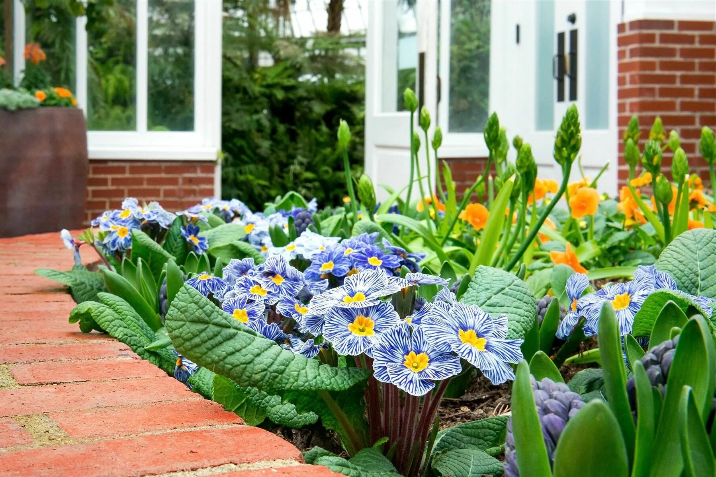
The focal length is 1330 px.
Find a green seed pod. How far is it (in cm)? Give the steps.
Position in the image: (568, 137)
Opposite edges: (564, 163), (574, 104)
Size in the image = sqrt((574 - 564)**2 + (163 - 104)**2) = 60 px
Real size ~ 5.6 cm
Distance = focal length * real size / size in the image = 1330 * 5.6 / 60 = 124.1 cm
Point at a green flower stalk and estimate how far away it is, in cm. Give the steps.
Position in the image: (564, 159)
Opposite edges: (509, 270), (576, 105)
Size in the image = sqrt((576 - 509)**2 + (270 - 105)**2) = 178 px
Real size ~ 16.7 cm
Distance = focal length * real size / size in the image = 1330 * 16.7 / 178 = 124.8 cm
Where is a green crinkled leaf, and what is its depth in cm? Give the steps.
Position in the image: (246, 351)
Opposite edges: (166, 316), (343, 390)
Size in the image = sqrt((343 - 166)**2 + (390 - 316)**2) = 192 px
Real size ~ 14.2 cm
Distance = focal length * real size / size in the image = 1330 * 14.2 / 192 = 98.4 cm
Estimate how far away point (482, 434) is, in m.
1.081
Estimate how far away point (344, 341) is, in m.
0.989
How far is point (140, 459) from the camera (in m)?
0.932
